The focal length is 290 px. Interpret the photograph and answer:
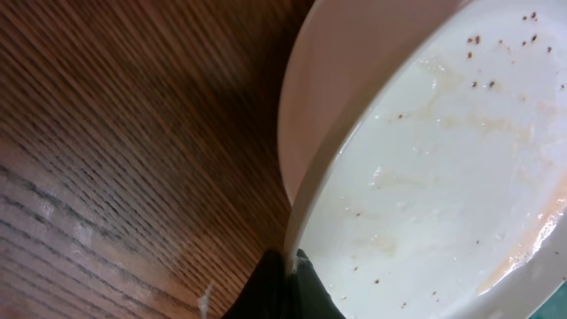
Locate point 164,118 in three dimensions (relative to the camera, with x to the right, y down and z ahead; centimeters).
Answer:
(-5.2, -1.8, 12.4)

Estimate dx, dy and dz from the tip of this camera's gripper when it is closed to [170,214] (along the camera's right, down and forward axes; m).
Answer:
(-0.054, -0.008, 0.043)

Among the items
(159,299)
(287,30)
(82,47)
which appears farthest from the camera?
(159,299)

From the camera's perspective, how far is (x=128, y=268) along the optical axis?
0.139m

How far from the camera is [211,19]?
0.118 metres

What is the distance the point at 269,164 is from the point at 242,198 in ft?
0.073

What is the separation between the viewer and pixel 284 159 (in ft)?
0.473

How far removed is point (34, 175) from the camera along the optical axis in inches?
4.56

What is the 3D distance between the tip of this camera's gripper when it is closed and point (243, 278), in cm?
7.8

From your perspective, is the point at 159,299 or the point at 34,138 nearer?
the point at 34,138

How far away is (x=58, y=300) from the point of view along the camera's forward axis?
5.27 inches

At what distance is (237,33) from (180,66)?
0.028 m

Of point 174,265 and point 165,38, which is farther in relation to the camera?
point 174,265

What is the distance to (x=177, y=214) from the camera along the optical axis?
13.9cm

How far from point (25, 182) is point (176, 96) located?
0.070 m

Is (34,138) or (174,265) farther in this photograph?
(174,265)

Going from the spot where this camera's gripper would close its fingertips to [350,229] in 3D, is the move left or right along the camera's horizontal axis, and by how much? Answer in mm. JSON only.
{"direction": "right", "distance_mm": 23}

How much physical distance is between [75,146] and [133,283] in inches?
2.85

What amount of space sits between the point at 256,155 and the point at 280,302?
81 millimetres

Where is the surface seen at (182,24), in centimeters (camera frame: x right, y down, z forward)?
(-4.1, -5.5, 11.6)

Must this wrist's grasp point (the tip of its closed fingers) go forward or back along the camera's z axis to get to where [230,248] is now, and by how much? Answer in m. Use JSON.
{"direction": "forward", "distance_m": 0.058}

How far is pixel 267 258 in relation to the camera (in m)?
0.084

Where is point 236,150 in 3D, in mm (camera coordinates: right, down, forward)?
(-23, -5, 138)

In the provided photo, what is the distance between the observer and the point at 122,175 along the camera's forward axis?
12.6 cm

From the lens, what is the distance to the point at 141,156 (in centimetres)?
12.6

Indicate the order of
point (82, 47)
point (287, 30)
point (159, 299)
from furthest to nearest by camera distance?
point (159, 299) → point (287, 30) → point (82, 47)
